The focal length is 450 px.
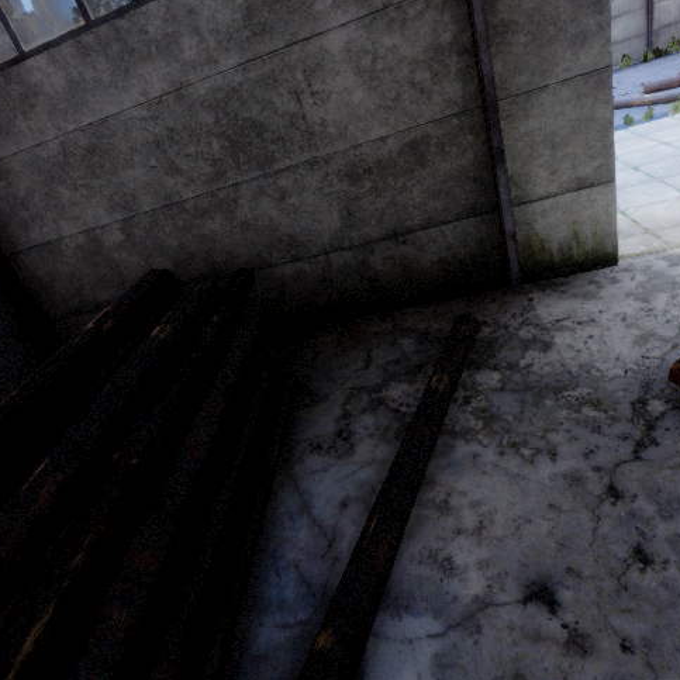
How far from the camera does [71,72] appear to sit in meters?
5.43

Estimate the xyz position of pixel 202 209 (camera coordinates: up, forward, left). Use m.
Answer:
(1.92, 6.32, 2.02)

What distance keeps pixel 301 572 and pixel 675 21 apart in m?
24.2

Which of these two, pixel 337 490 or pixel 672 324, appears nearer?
pixel 337 490

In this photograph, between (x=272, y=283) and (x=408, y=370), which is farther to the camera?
(x=272, y=283)

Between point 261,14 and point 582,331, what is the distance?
17.2ft

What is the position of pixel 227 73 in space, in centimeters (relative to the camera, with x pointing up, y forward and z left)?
(334, 529, 141)

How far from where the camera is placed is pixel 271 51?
16.8 feet

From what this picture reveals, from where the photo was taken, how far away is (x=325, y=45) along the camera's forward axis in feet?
16.5

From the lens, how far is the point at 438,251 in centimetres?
635

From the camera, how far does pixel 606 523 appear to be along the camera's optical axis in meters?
3.53

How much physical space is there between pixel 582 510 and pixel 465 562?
979 mm

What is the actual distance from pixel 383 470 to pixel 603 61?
5.04 metres

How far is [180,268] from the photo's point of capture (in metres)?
6.90

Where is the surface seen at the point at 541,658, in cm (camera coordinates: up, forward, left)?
(-191, 299, -121)

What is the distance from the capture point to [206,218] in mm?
6399

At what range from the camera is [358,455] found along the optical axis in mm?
4750

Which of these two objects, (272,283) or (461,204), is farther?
(272,283)

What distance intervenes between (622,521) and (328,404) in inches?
120

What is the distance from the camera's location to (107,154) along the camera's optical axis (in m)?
5.99

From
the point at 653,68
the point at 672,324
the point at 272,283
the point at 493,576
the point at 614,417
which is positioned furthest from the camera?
the point at 653,68

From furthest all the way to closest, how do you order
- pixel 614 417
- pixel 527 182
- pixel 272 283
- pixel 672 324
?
pixel 272 283, pixel 527 182, pixel 672 324, pixel 614 417

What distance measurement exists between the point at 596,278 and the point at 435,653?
16.4ft
